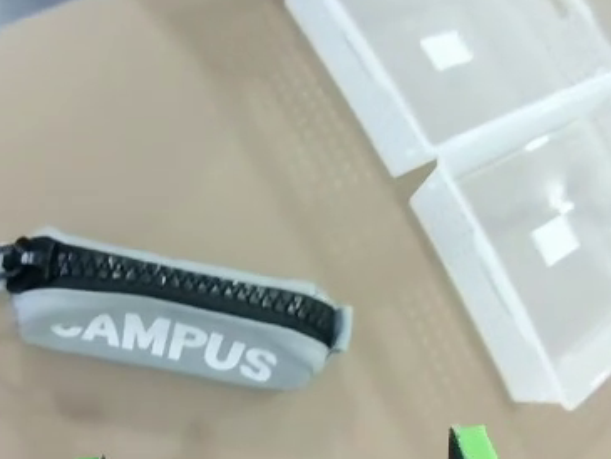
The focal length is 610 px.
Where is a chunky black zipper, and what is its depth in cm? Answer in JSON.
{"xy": [37, 263], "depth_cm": 33.6}
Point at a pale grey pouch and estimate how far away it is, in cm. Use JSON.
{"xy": [89, 297], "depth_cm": 33.5}
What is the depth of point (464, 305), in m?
0.48
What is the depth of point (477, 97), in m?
0.53
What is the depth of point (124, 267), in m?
0.33
